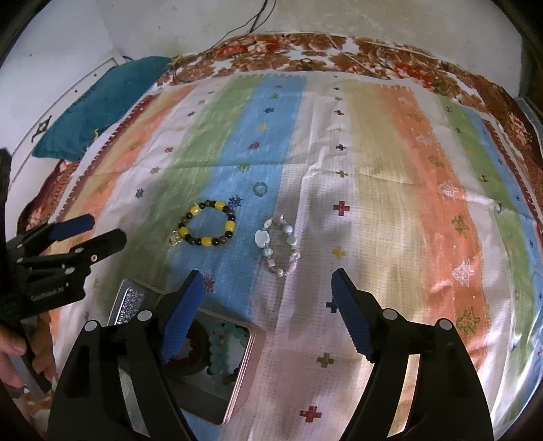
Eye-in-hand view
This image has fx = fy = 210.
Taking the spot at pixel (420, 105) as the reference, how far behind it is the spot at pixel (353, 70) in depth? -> 10.6 cm
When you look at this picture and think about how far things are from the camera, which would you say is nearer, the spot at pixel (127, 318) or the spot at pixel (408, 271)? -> The spot at pixel (127, 318)
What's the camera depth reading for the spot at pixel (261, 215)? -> 26.0 cm
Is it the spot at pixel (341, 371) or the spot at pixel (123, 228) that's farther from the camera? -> The spot at pixel (123, 228)
